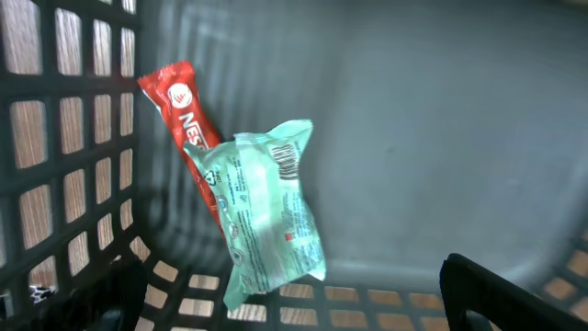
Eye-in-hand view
Can you confirm the jaws are lined up with the pale green packet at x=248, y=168 to within 1 cm? Reply YES or NO. NO.
if the hand moves 4 cm straight ahead, does it still fall short of the pale green packet
Reply YES or NO. YES.
